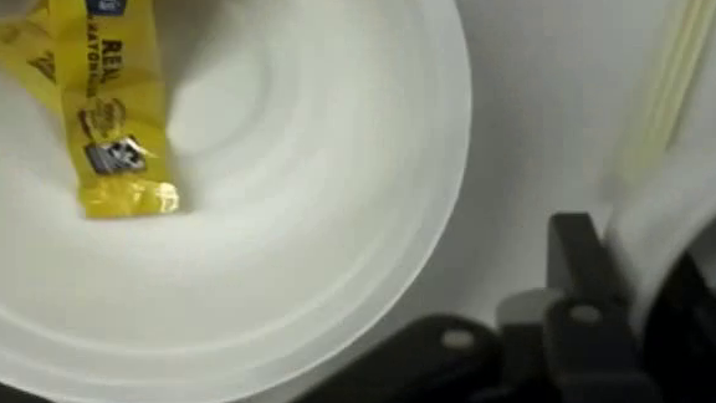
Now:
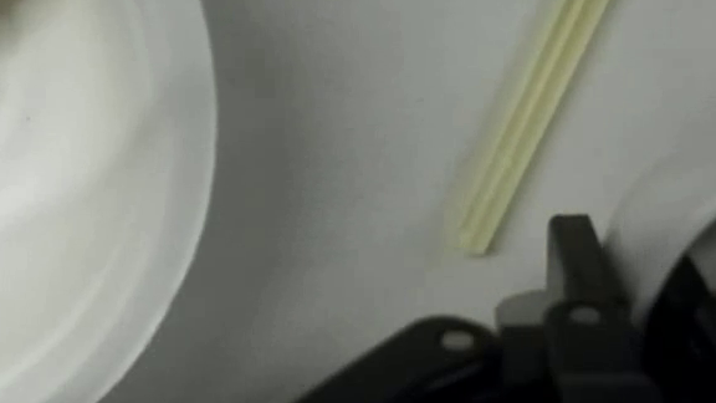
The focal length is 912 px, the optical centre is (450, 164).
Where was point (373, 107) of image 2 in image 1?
[557, 80]
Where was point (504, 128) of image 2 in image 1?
[655, 84]
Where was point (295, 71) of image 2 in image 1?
[499, 60]
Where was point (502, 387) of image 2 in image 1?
on the gripper
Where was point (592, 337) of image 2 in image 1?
on the gripper
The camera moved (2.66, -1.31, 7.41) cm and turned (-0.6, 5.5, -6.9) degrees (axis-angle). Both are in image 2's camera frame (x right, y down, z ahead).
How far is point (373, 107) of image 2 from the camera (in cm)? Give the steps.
Match in image 1: (557, 80)
Lens distortion: small
With the camera's turn undone = (557, 80) rotated by (0.6, -5.5, 6.9) degrees = (479, 79)
Disparity in x = 479 - 373 = 106 px
Pixels from centre = 479 - 450 = 29 px
Depth = (focal length * move right - pixels from centre * move ahead) / disparity = (912 * 2.66 - 29 * 7.41) / 106 = (2425.92 - 214.89) / 106 = 2211.03 / 106 = 20.9 cm
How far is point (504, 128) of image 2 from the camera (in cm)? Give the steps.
Match in image 1: (655, 84)
Lens distortion: small
With the camera's turn undone = (655, 84) rotated by (0.6, -5.5, 6.9) degrees = (574, 95)
Disparity in x = 574 - 504 = 70 px
Pixels from centre = 574 - 450 = 124 px
Depth = (focal length * move right - pixels from centre * move ahead) / disparity = (912 * 2.66 - 124 * 7.41) / 70 = (2425.92 - 918.84) / 70 = 1507.08 / 70 = 21.5 cm
